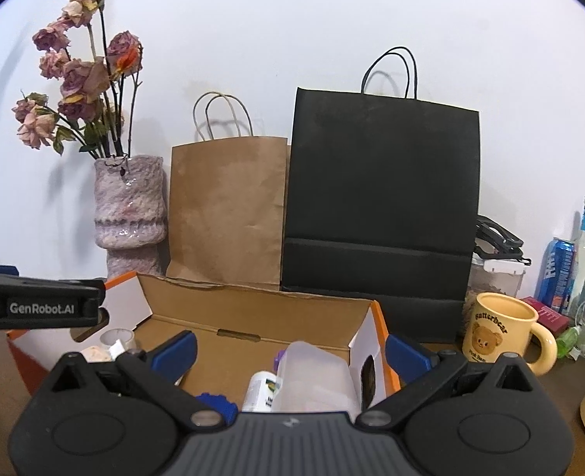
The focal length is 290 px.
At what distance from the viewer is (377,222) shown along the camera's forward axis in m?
0.35

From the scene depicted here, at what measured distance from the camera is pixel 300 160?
354 mm

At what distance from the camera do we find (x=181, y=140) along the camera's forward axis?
0.48m

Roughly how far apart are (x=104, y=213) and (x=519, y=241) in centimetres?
64.9

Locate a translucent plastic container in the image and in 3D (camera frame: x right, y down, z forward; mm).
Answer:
(315, 377), at (18, 106, 201)

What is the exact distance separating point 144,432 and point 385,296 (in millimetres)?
350

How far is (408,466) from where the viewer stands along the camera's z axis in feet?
0.12

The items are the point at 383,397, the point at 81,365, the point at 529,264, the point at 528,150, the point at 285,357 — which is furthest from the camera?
the point at 528,150

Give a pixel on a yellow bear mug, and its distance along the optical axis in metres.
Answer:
[498,334], 0.264 metres

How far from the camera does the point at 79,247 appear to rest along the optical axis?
56.3 centimetres

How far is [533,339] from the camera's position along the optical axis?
10.20 inches

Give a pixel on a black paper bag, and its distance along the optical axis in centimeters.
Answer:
(381, 206), 34.5 centimeters

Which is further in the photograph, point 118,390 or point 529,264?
point 529,264

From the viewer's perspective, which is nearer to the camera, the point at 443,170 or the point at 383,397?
the point at 383,397

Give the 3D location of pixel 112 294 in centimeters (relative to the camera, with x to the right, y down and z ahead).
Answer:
(-22.9, 6.7, 31.2)

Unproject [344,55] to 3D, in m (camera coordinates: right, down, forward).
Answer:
(0.087, -0.313, 0.416)

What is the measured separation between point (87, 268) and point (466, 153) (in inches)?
30.80

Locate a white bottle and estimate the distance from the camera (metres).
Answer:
(261,389), 0.214 metres

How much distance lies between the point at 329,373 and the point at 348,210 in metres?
0.20

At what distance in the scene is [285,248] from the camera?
0.37m

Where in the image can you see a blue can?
(560, 272)

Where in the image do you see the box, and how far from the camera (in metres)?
(253,311), 0.346 metres

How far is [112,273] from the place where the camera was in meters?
0.42
